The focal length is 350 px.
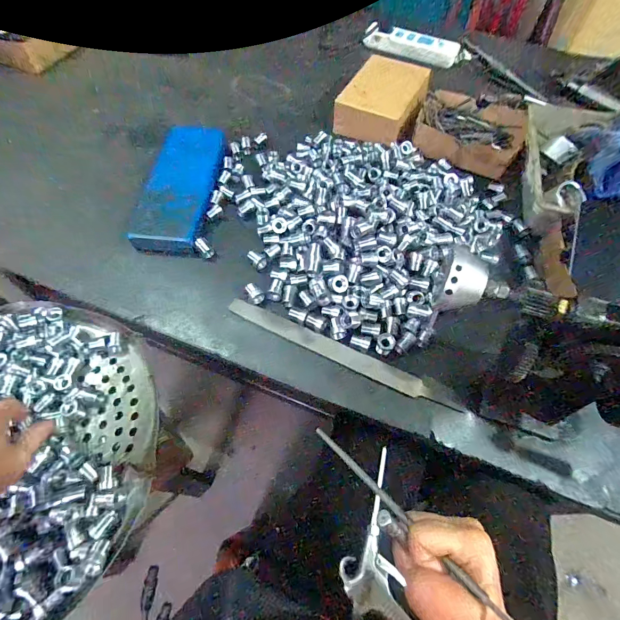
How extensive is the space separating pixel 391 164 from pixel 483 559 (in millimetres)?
511

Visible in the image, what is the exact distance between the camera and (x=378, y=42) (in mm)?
790

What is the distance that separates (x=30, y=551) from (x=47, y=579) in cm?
3.1

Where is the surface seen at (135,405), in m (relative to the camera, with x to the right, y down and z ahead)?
(-0.215, 0.117, 0.437)

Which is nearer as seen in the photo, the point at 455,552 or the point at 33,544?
the point at 455,552

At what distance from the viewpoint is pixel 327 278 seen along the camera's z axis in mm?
450

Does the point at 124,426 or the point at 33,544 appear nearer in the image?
the point at 33,544

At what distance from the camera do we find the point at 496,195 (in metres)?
0.560

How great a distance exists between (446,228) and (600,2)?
174.4 centimetres

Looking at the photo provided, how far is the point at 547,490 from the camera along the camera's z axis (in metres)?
0.366

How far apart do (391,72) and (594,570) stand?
3.881 ft

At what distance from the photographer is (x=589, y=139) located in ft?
1.763

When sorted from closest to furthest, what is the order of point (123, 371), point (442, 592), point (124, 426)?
point (442, 592) → point (124, 426) → point (123, 371)

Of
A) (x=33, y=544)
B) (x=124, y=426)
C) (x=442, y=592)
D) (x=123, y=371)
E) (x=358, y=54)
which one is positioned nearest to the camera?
(x=442, y=592)

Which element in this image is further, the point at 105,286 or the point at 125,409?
the point at 105,286

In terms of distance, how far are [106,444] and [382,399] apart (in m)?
0.328

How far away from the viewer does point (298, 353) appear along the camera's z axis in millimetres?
428

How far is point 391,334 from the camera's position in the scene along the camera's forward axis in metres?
0.423

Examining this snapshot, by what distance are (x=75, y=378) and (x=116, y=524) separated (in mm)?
192

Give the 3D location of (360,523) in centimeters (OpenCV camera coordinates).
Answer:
(5.8, 24.2, 40.2)

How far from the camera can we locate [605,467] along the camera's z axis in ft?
1.230

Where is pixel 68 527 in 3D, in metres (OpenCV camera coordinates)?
(-0.239, 0.215, 0.351)

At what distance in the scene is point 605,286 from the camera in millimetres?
473
